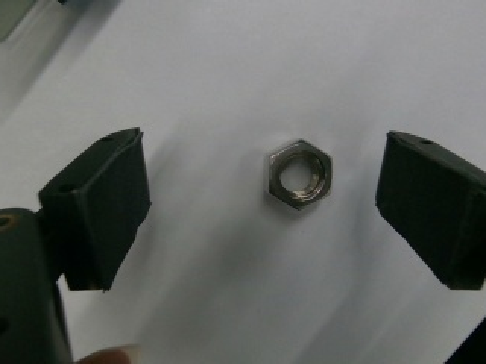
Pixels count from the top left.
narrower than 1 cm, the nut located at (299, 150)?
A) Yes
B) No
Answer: B) No
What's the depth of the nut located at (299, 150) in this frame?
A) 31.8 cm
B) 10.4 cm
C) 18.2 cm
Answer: B) 10.4 cm
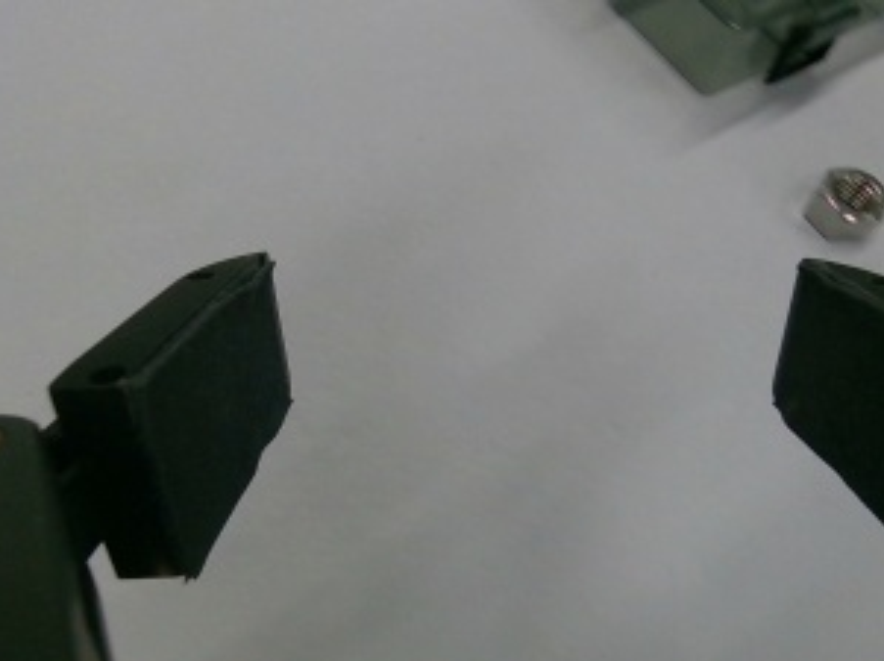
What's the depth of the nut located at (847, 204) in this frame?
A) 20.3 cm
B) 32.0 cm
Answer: A) 20.3 cm
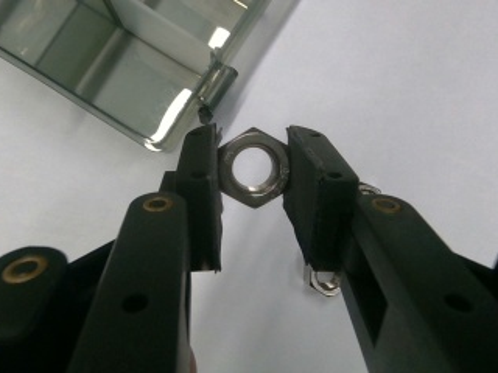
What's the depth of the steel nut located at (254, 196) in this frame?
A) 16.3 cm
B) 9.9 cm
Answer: B) 9.9 cm
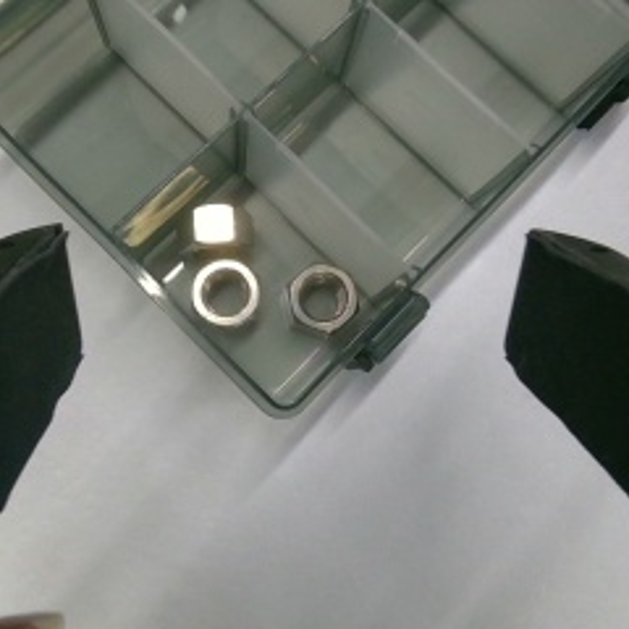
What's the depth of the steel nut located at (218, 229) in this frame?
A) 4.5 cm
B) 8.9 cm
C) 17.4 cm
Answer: C) 17.4 cm
